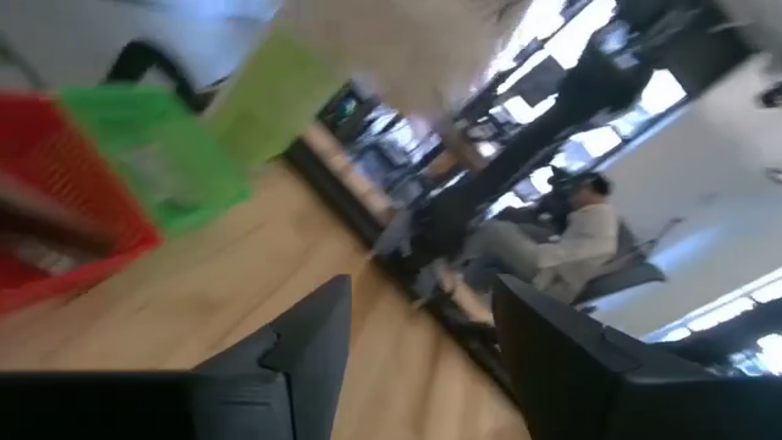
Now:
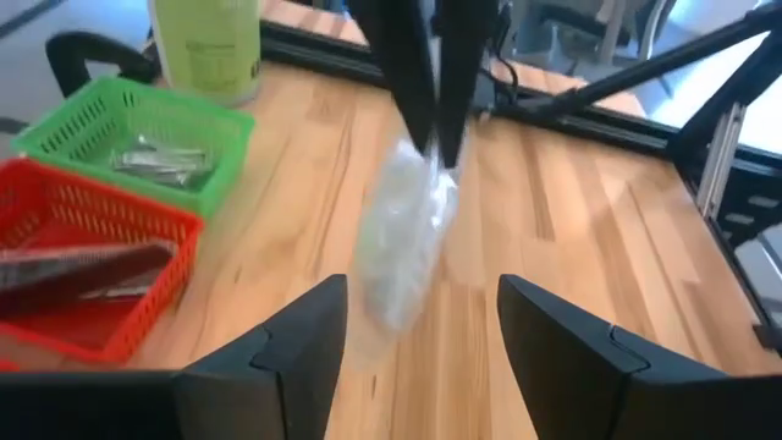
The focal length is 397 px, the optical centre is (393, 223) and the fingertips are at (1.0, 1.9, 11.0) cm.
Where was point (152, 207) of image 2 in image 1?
[125, 203]
